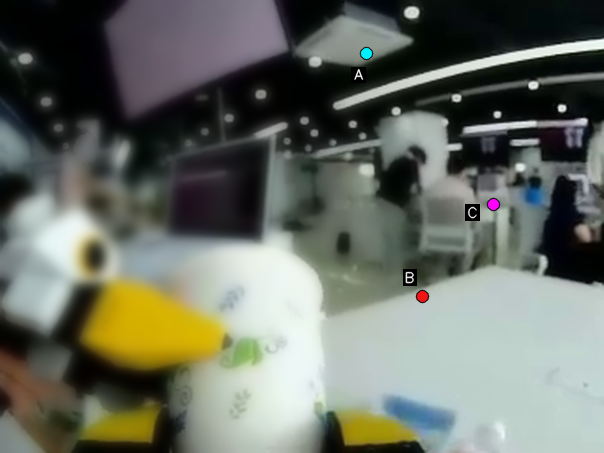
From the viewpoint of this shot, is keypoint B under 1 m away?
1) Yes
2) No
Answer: 1
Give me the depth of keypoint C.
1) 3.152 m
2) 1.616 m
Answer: 1
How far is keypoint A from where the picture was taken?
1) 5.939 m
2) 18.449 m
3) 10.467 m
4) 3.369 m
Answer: 4
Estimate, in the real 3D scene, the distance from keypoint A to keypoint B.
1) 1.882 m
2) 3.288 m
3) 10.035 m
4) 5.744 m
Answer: 2
